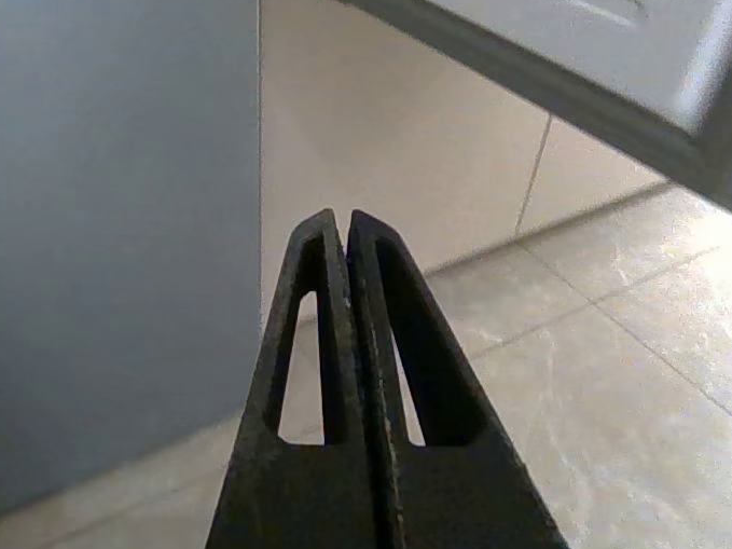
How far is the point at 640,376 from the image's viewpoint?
1350 mm

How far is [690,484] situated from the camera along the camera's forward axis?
1196mm

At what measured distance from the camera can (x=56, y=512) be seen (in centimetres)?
105.6

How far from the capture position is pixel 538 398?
4.250ft

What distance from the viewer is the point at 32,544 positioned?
1.01 meters

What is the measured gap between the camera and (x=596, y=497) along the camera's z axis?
45.75 inches

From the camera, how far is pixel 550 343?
139.3 centimetres
